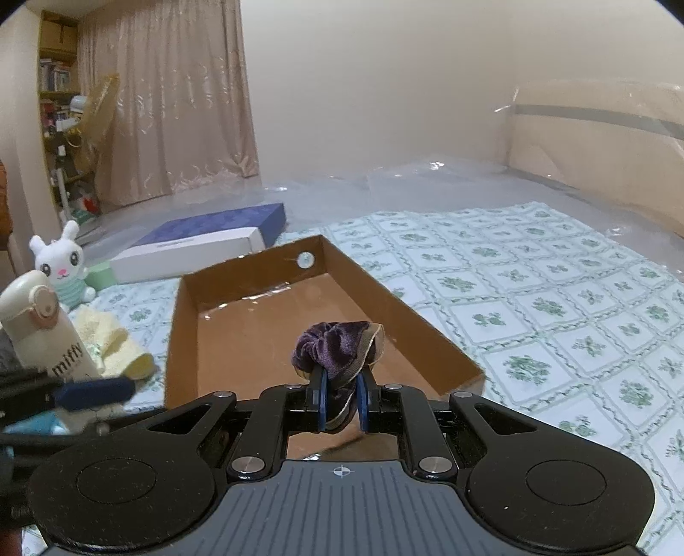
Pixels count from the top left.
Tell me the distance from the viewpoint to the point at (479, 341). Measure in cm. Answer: 31.1 centimeters
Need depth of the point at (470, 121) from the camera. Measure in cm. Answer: 125.0 centimeters
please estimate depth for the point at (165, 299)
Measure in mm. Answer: 484 millimeters
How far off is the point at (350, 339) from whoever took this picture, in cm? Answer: 13.5 centimeters
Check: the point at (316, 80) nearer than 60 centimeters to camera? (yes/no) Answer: No
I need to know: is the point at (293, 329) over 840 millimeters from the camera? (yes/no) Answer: No
